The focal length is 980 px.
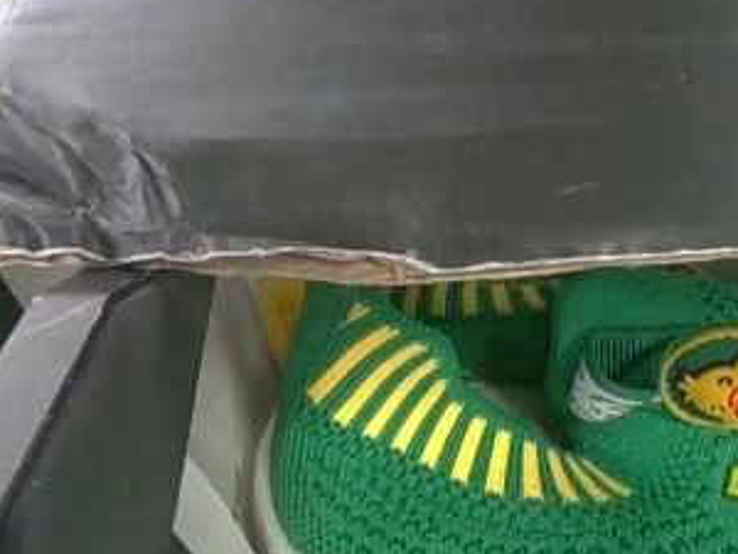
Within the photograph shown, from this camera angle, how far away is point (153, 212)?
0.283 feet

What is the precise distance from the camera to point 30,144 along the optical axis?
0.092m

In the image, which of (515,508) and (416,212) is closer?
(416,212)

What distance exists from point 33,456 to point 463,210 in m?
0.038

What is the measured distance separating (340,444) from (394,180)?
0.088m

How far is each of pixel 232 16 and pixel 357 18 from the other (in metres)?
0.013

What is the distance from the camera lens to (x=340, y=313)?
17.4 cm

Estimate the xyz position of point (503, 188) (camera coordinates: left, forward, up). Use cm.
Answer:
(-1.2, 8.4, 0.8)

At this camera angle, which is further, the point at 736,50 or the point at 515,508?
the point at 515,508

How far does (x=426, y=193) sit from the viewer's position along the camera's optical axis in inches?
3.32

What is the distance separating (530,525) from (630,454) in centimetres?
2.2

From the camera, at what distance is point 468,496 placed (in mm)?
168

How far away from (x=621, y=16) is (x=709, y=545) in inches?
4.28

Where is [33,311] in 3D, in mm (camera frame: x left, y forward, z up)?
(27, 81, -3)

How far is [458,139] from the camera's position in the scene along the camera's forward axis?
8.7 centimetres

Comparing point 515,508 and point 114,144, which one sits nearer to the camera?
point 114,144

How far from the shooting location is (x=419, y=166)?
0.282 feet

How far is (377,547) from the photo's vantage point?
0.166 m

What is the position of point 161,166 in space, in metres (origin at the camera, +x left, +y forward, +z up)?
(0.019, 0.089, 0.010)

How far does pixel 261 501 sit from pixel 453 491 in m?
0.033

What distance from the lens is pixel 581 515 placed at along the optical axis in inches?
6.67
